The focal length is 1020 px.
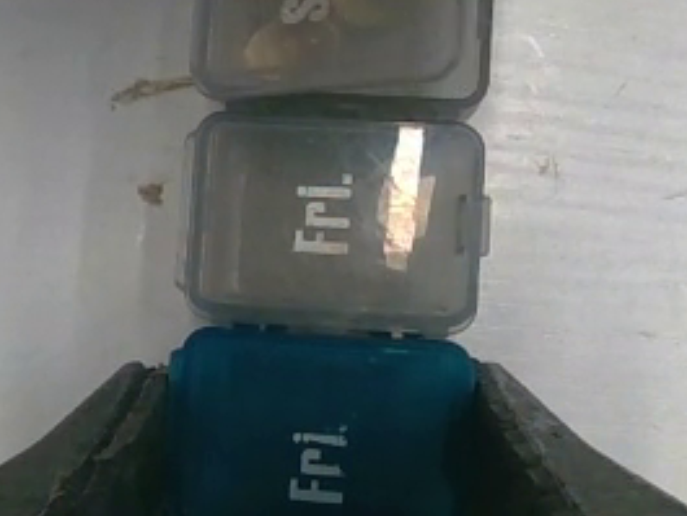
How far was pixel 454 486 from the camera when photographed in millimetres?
129

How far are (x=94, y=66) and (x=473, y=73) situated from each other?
61 mm

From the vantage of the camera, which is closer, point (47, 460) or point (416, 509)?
point (47, 460)

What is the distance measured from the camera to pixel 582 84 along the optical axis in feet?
0.509

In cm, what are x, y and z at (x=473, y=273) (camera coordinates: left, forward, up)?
(-1.7, 13.2, -0.2)

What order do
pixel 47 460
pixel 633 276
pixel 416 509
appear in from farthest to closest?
1. pixel 633 276
2. pixel 416 509
3. pixel 47 460

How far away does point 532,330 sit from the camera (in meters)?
0.153

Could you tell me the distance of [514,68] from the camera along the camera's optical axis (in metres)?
0.156

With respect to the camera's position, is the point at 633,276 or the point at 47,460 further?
the point at 633,276

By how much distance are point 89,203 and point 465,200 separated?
0.061 m

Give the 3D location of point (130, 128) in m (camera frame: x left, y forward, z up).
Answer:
(0.033, 0.157, 0.020)

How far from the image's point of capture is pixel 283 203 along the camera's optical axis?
0.132m

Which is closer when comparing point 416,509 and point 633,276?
point 416,509

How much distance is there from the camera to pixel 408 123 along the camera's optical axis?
133mm

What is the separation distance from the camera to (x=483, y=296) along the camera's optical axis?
0.154 m

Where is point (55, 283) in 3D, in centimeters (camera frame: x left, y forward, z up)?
(4.5, 15.7, -0.4)

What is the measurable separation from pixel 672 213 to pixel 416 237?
0.046 metres

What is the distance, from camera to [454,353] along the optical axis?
0.131 meters

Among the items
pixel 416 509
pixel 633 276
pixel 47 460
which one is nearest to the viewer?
pixel 47 460

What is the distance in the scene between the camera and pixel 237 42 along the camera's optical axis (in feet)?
0.446

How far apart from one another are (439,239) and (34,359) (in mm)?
67

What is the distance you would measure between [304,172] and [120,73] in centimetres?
4.3

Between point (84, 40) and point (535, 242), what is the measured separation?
0.251 feet
